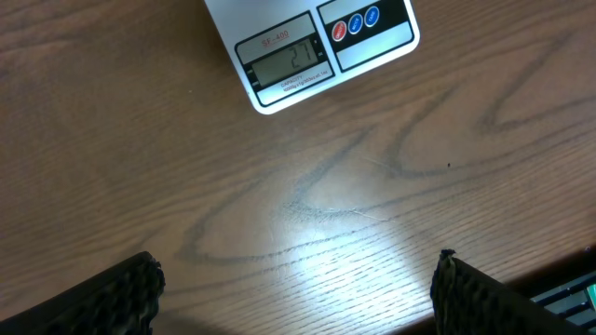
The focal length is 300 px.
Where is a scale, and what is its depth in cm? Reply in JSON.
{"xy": [303, 43], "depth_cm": 24.5}
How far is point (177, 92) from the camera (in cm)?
26.7
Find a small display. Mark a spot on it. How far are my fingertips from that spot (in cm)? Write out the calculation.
Where the fingertips would meet: at (297, 274), depth ≈ 9.5 cm
Small display: at (294, 59), depth ≈ 24.8 cm
Ahead = object depth - fingertip depth = 24.8 - 9.5 = 15.3 cm
Right of the fingertips ≈ -0.4 cm
Down from the fingertips ≈ -12.3 cm
Straight-line distance = √(ahead² + right² + down²) = √(15.3² + (-0.4)² + (-12.3)²) = 19.6 cm
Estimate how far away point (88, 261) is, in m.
0.286
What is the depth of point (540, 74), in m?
0.268
